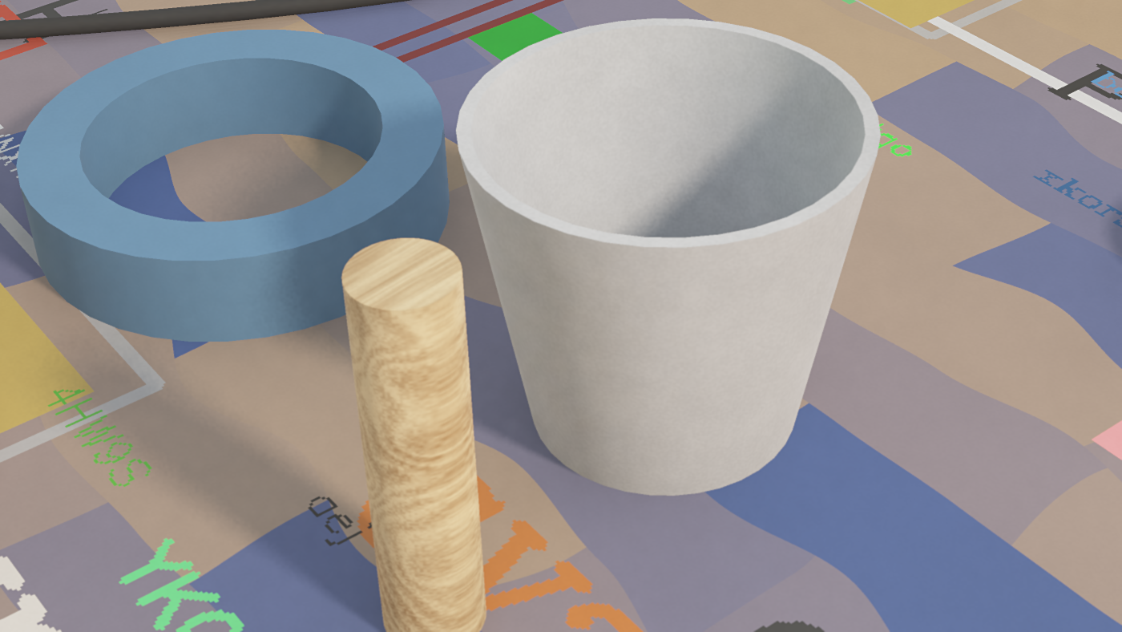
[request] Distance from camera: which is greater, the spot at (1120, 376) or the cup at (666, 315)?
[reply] The spot at (1120, 376).
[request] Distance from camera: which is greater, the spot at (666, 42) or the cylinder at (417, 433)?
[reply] The spot at (666, 42).
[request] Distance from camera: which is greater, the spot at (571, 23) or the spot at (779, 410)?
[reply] The spot at (571, 23).
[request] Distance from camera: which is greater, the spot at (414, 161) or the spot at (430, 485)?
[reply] The spot at (414, 161).
